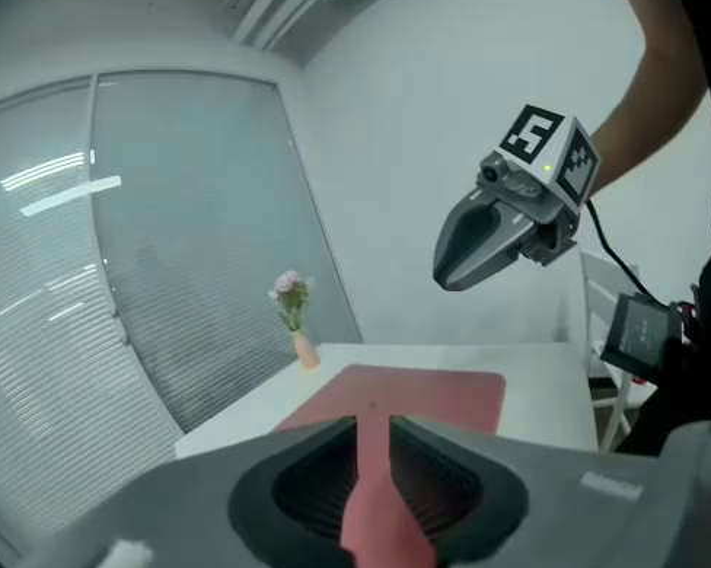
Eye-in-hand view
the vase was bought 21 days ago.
Q1. Identify the one closer to the camera: the surface at (309, 469) or the surface at (232, 211).
A1. The surface at (309, 469)

Q2. closer one? the point at (292, 315) / the surface at (482, 437)
A2. The surface at (482, 437)

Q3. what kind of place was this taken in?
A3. it looks like an indoor room with plain pale walls and glass panels with blinds.

Q4. Depth estimate for the surface at (316, 305), please.
A4. 46.1 inches

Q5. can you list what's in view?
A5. there's a table with a mat, a vase of flowers, grippers, cube markers, a person's arm, a chair and a small dark device with a cable.

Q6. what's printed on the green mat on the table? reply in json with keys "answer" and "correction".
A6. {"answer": null, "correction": "the mat is pinkish red, not green, and no clear print can be seen on it"}

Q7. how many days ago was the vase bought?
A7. 21 days ago

